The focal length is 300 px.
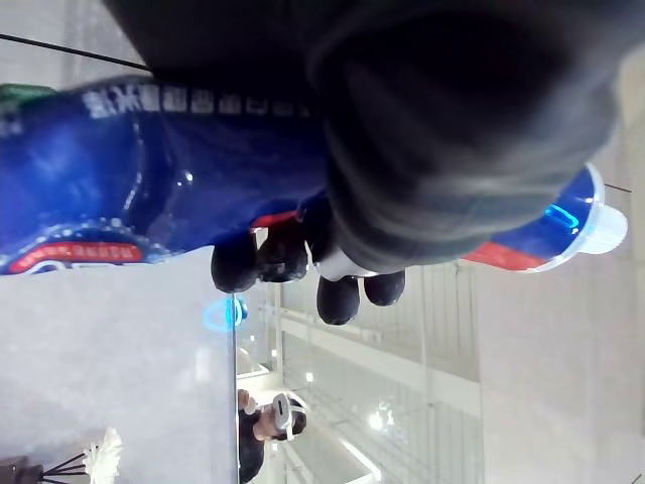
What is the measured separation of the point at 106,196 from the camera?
3.17 inches

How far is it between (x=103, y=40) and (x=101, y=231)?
43.8cm

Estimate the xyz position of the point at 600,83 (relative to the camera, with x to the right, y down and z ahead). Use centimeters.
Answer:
(3.8, -2.4, 4.2)

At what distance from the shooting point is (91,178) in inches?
3.02

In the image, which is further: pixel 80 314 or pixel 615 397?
pixel 615 397

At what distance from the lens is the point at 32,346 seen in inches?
12.92

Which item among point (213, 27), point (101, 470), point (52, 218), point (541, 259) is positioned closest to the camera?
point (213, 27)

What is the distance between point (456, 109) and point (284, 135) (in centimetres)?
4.8

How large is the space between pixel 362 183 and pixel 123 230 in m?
0.075

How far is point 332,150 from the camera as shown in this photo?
0.061m

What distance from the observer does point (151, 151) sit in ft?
0.257

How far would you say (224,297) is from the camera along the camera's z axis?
433 mm

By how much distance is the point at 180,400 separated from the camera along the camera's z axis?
1.310 feet

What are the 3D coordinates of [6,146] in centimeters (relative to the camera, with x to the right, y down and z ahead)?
(-7.6, -2.5, 7.0)

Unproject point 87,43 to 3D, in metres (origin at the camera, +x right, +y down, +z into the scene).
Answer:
(-0.294, -0.253, 0.364)

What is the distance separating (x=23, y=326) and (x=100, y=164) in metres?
0.383

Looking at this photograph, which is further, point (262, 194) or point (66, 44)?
point (66, 44)

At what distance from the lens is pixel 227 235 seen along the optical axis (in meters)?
0.103

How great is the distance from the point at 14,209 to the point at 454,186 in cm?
10.1

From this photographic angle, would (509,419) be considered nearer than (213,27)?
No

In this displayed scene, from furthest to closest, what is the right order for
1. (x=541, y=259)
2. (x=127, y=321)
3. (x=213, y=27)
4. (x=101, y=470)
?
(x=127, y=321)
(x=101, y=470)
(x=541, y=259)
(x=213, y=27)

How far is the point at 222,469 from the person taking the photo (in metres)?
0.421
